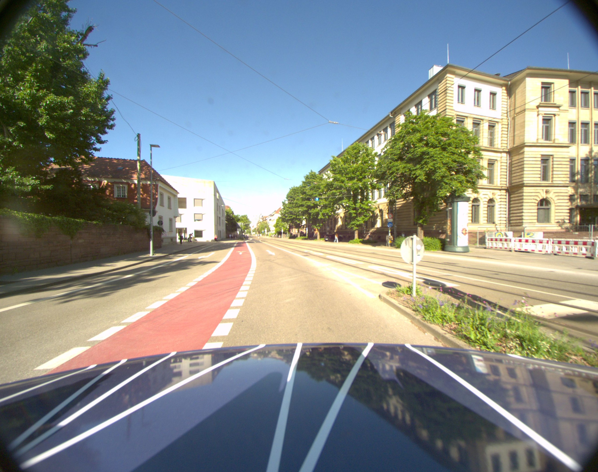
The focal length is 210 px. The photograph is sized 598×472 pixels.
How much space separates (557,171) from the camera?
78.5ft

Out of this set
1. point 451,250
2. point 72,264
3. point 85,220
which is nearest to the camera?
point 72,264

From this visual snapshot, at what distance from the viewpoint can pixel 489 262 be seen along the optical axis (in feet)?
39.5

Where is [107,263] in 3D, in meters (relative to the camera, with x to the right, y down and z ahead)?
(-11.79, 1.51, 12.83)

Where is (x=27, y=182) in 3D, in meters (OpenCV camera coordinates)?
(-13.18, -2.69, 10.16)

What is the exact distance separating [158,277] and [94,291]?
2.17m

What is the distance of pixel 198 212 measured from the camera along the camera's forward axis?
46343 millimetres

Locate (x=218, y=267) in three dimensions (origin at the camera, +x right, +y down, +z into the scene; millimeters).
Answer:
(-4382, 1561, 11311)

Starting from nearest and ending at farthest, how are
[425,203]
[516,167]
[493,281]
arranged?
[493,281]
[425,203]
[516,167]

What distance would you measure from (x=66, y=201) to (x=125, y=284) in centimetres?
1197

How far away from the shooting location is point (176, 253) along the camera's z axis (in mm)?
19991

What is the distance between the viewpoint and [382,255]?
1573cm

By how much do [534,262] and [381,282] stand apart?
456 inches

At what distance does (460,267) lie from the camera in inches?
392

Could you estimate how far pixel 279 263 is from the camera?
12.2m

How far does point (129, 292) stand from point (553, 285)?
43.3 ft

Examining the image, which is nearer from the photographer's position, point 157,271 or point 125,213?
point 157,271

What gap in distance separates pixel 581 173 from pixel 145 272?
146 feet

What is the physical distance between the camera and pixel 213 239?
47314 mm

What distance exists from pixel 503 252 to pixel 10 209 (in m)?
31.6

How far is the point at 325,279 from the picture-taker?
7.75m

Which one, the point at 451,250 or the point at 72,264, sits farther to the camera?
the point at 451,250

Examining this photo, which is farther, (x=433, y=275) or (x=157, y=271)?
(x=157, y=271)
